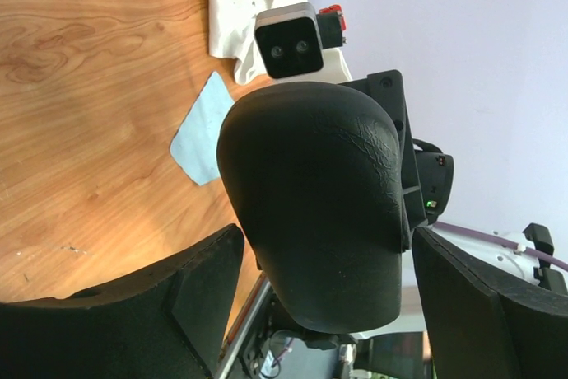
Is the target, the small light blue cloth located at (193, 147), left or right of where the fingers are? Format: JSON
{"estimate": "left"}
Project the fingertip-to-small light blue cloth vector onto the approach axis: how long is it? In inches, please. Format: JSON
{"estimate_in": 8.1}
